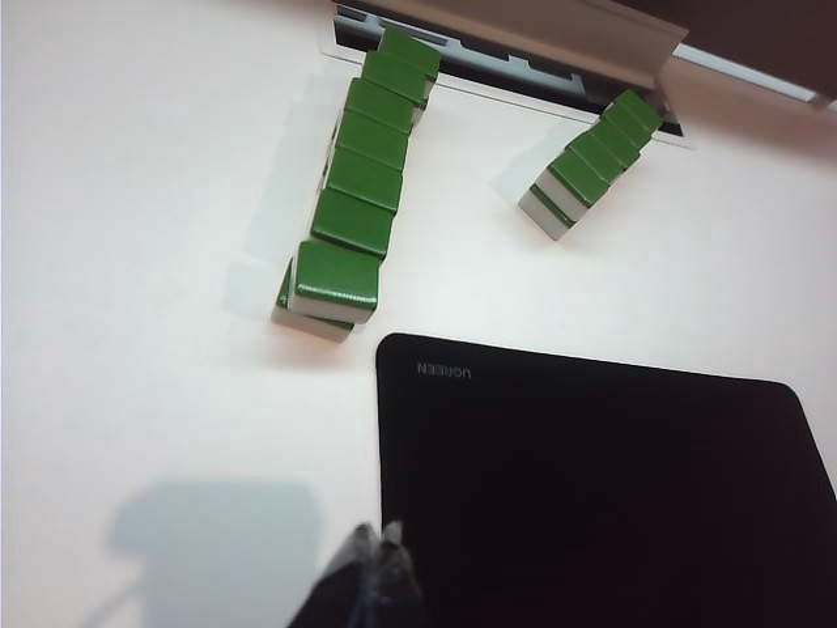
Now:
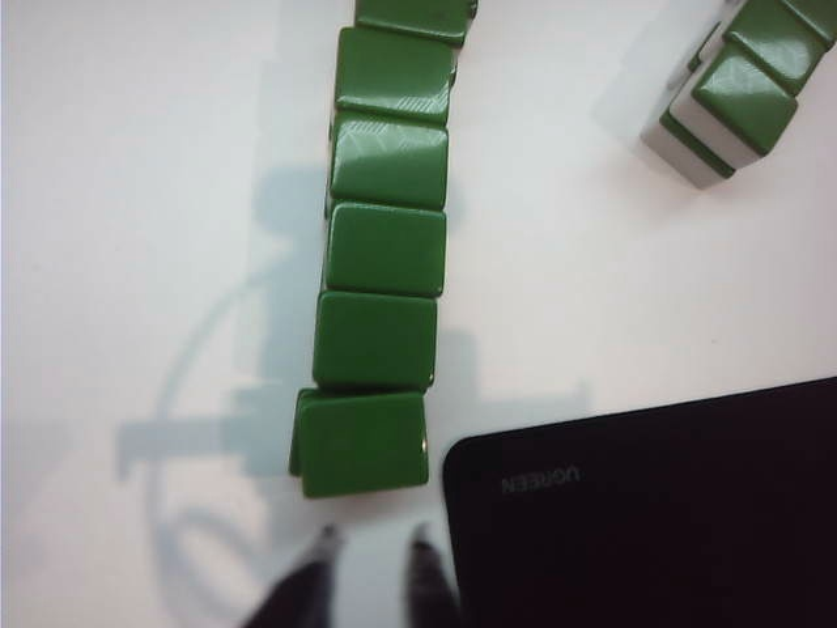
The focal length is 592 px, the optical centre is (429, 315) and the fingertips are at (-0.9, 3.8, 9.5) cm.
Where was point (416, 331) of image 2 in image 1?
[379, 225]
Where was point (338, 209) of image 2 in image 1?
[339, 148]
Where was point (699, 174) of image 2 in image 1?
[551, 227]
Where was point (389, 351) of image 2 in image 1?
[361, 229]
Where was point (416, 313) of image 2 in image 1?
[380, 216]
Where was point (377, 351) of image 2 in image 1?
[353, 227]
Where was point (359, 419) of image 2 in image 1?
[338, 259]
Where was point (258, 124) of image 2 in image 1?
[283, 130]
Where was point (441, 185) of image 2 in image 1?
[402, 159]
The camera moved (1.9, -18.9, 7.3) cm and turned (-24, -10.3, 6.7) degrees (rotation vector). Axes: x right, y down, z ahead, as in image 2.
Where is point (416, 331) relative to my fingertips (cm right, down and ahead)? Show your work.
Match in image 1: (379, 225)
Lens distortion: small
Without the rotation = (379, 225) rotated by (24, 10.3, -6.7) degrees = (459, -63)
Parallax in y = -63 − 331 = -394 px
Pixels from centre = -63 − 315 = -378 px
Depth = (focal length × move down − pixels from centre × move ahead) / parallax = (592 × (-18.9) − (-378) × 7.3) / (-394) = (-11188.8 − (-2759.4)) / (-394) = -8429.4 / (-394) = 21.4 cm
Right of the camera = (x − centre x) × depth / focal length = (416 − 429) × 21.4 / 592 = -0.5 cm
Down from the camera = (y − centre y) × depth / focal length = (331 − 315) × 21.4 / 592 = 0.6 cm
Offset = (right, down, depth) − fingertips = (-0.5, 0.6, 21.4) − (-0.9, 3.8, 9.5) = (0.4, -3.2, 11.9) cm
Between the fingers? no
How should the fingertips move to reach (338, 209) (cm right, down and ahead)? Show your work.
Match in image 1: (339, 148)
Lens distortion: small
Without the rotation = (339, 148) rotated by (24, 10.3, -6.7) degrees = (399, -162)
Parallax in y = -162 − 209 = -371 px
Pixels from centre = -162 − 315 = -477 px
Depth = (focal length × move down − pixels from centre × move ahead) / parallax = (592 × (-18.9) − (-477) × 7.3) / (-371) = (-11188.8 − (-3482.1)) / (-371) = -7706.7 / (-371) = 20.8 cm
Right of the camera = (x − centre x) × depth / focal length = (338 − 429) × 20.8 / 592 = -3.2 cm
Down from the camera = (y − centre y) × depth / focal length = (209 − 315) × 20.8 / 592 = -3.7 cm
Offset = (right, down, depth) − fingertips = (-3.2, -3.7, 20.8) − (-0.9, 3.8, 9.5) = (-2.3, -7.5, 11.3) cm
Between the fingers? no
